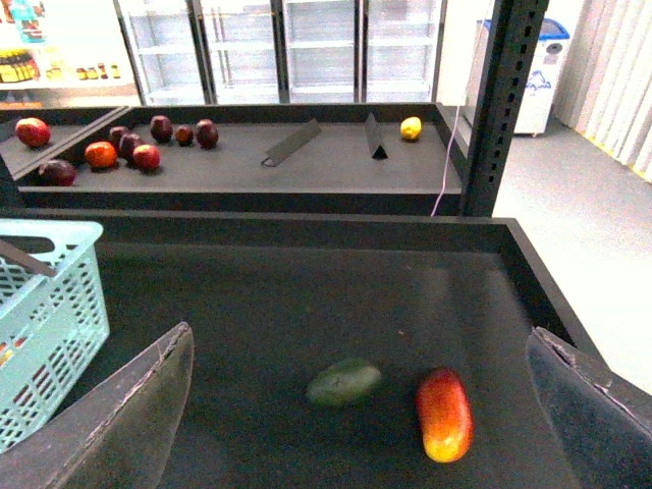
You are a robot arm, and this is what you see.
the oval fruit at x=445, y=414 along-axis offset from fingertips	227 millimeters
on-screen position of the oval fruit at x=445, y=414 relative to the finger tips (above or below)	below
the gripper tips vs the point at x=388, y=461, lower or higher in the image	higher
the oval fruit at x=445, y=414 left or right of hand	right
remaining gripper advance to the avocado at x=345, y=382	280 millimeters
